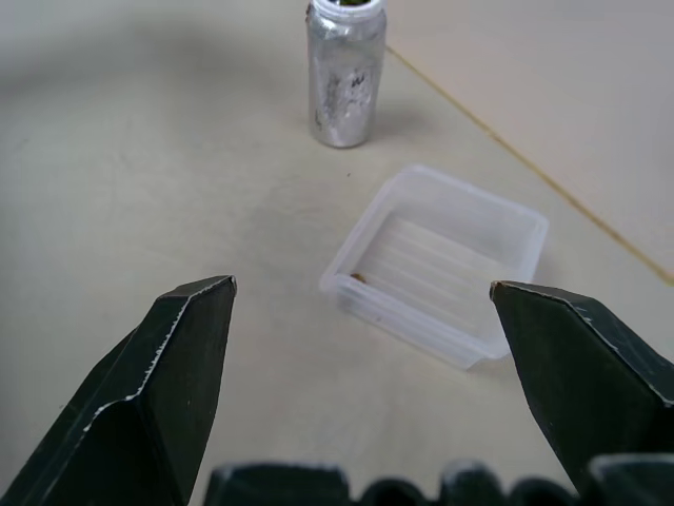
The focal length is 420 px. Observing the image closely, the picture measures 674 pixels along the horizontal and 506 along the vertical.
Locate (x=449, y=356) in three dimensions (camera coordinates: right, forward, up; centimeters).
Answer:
(6.3, 22.6, -5.6)

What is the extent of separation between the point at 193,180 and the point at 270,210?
65mm

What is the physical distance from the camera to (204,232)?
0.280 m

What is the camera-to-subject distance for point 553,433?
0.078 meters

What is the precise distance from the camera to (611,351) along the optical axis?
0.208 ft

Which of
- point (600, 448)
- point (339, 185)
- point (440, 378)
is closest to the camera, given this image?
point (600, 448)

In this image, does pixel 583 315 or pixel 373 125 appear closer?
pixel 583 315

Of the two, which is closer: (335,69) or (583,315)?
(583,315)

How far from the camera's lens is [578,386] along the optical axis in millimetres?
71

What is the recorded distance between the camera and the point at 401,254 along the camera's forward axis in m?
0.274

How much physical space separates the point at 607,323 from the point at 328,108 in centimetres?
27.1

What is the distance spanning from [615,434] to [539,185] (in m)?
0.284

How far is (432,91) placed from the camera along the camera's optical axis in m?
0.375

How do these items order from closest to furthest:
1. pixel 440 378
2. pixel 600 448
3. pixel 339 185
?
pixel 600 448
pixel 440 378
pixel 339 185

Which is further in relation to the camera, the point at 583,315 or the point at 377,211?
the point at 377,211

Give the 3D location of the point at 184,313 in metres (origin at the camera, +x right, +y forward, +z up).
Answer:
(-0.025, 0.072, -0.010)

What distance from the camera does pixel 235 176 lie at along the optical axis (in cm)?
30.9

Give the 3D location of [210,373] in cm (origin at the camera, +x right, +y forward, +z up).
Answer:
(-2.5, 8.3, -2.4)

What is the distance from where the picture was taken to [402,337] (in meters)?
0.238

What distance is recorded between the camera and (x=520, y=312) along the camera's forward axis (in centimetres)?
9.0

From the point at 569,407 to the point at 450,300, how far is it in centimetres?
18.4

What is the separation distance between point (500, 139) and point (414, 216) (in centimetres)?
11.7

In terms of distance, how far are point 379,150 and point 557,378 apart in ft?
0.894
